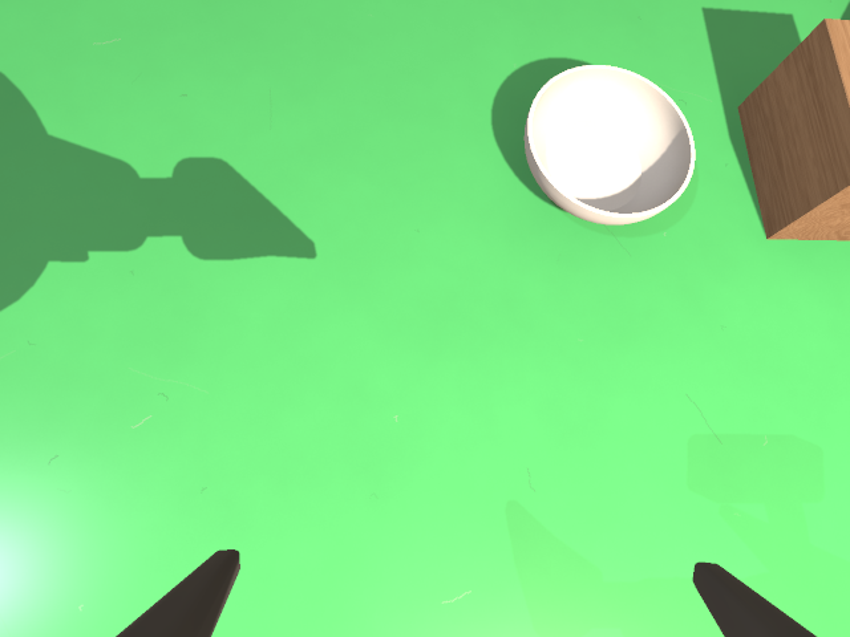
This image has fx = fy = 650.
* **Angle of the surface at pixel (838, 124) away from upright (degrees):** 0
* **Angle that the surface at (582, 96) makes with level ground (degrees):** 55
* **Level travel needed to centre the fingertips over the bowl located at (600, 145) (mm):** 225
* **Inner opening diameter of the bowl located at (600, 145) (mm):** 85
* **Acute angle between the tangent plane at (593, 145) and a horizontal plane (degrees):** 0
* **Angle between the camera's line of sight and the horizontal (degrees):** 71
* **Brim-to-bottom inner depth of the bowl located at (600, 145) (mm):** 26
